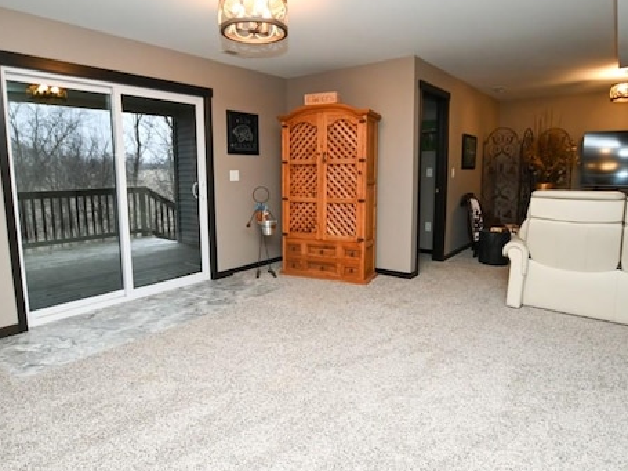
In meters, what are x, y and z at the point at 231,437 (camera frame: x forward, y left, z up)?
(1.81, 0.38, -0.92)

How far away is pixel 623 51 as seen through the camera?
361cm

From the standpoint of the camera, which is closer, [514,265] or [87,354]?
[87,354]

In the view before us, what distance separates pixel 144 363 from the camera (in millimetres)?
2475

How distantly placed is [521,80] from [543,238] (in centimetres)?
293

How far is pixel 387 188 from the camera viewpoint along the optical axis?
4311 millimetres

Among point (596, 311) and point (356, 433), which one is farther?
point (596, 311)

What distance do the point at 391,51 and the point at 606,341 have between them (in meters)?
3.06

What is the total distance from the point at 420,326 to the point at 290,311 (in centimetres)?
108

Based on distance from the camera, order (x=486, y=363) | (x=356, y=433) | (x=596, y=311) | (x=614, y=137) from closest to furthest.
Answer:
(x=356, y=433) → (x=486, y=363) → (x=596, y=311) → (x=614, y=137)

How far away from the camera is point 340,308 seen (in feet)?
11.2

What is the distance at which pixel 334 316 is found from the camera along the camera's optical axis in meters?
3.23

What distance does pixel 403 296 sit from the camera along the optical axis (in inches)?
147

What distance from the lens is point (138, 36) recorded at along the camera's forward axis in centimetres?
331

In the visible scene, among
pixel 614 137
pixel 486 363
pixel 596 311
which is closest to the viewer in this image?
pixel 486 363

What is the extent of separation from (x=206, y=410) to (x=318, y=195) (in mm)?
2665

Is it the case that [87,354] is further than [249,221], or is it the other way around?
[249,221]

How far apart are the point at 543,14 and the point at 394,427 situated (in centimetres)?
313

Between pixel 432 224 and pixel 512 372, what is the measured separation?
320cm

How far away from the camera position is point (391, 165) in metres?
4.25

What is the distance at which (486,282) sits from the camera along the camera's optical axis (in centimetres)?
419

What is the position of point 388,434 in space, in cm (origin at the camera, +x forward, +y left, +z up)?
(182, -34, -91)

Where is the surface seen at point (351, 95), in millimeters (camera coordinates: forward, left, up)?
(4400, -428, 1614)
